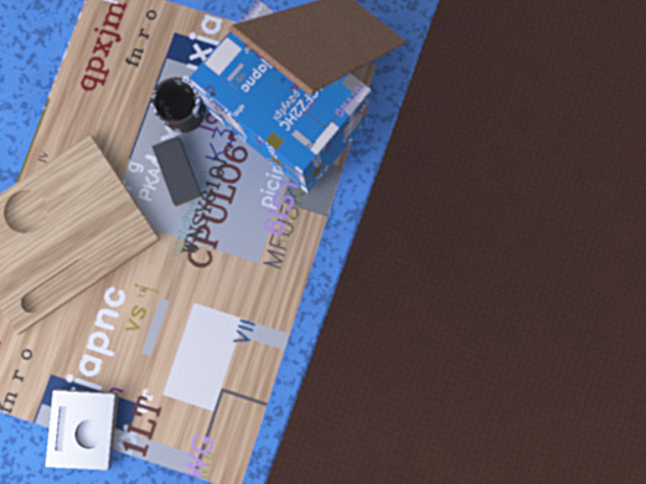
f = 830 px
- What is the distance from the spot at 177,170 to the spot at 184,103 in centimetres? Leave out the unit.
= 6.6
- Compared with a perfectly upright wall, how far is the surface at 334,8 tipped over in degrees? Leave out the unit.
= 35
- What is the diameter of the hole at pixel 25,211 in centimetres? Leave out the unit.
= 4.0
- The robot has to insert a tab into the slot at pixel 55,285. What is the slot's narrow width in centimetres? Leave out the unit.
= 1.8
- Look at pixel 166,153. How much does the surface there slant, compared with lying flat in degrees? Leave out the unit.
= 0
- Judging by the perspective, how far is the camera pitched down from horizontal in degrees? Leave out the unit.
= 85
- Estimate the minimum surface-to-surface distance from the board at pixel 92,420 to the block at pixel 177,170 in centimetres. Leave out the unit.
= 17.3
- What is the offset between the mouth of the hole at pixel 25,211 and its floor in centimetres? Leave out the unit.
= 0.6
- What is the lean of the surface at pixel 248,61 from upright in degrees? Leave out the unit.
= 90
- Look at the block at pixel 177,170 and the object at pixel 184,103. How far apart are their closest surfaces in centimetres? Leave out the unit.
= 0.5
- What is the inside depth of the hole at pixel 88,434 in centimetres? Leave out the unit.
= 0.8
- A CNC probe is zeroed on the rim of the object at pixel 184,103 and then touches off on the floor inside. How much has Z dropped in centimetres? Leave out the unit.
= 3.9
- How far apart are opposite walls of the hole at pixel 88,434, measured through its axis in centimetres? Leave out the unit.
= 2.5
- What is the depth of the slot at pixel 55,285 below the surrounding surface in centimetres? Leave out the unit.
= 0.7
